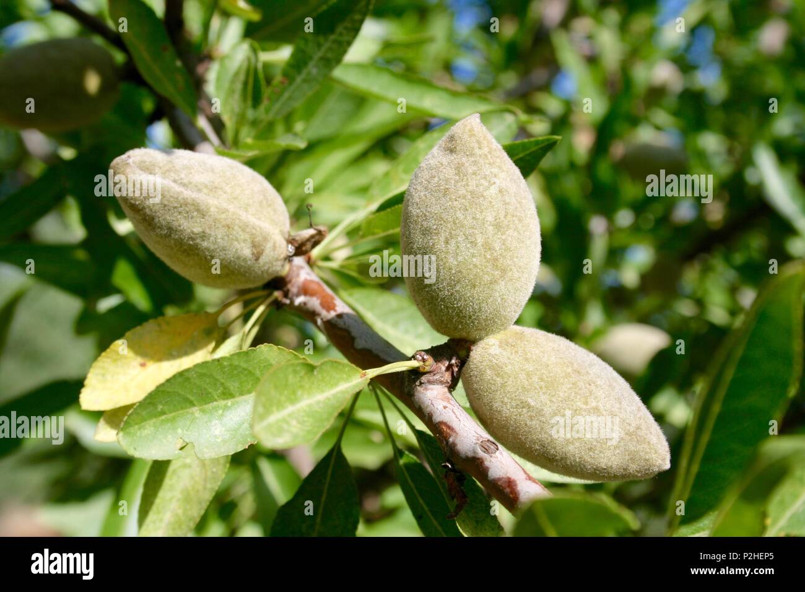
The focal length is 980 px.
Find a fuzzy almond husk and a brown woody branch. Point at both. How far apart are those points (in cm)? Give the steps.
Fuzzy almond husk: at (471, 235), depth ≈ 16.8 cm
Brown woody branch: at (413, 387), depth ≈ 17.1 cm
Gap across the image ≈ 2.8 cm
Depth gap = 17.1 - 16.8 = 0.3 cm
Total distance = √(gap across the image² + depth gap²) = √(2.8² + 0.3²) = 2.8 cm
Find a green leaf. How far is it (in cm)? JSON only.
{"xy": [201, 407], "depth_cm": 17.2}
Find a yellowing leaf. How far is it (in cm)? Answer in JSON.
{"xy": [147, 359], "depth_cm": 19.2}
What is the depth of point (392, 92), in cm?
24.5
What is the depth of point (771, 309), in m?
0.148
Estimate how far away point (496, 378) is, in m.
0.169
